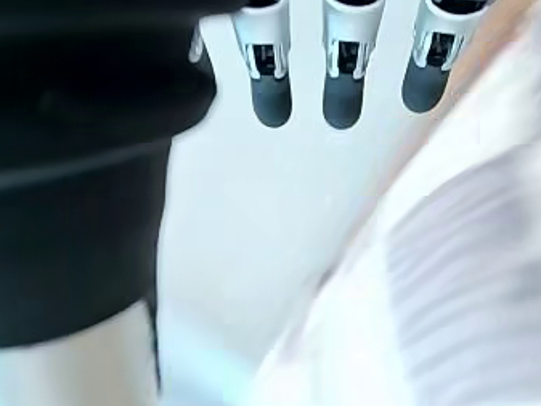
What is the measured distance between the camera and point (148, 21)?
0.054 metres

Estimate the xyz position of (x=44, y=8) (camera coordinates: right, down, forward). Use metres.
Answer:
(-0.020, -0.017, 0.048)

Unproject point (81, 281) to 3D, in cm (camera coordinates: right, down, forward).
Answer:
(-2.3, 1.0, 6.2)

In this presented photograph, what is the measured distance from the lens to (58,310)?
0.062m

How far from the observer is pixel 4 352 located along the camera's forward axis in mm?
63

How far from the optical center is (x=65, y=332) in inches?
2.52

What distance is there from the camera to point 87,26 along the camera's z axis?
0.051 meters

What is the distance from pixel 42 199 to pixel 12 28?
17 mm

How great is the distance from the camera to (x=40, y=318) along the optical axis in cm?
6.2

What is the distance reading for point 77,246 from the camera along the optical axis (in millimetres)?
60

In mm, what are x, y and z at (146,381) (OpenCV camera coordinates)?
(-18, 27, 75)

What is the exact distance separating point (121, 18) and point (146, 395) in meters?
0.053

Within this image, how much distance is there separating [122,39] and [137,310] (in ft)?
0.116

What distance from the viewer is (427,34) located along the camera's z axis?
0.482 feet

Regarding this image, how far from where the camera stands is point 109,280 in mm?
64
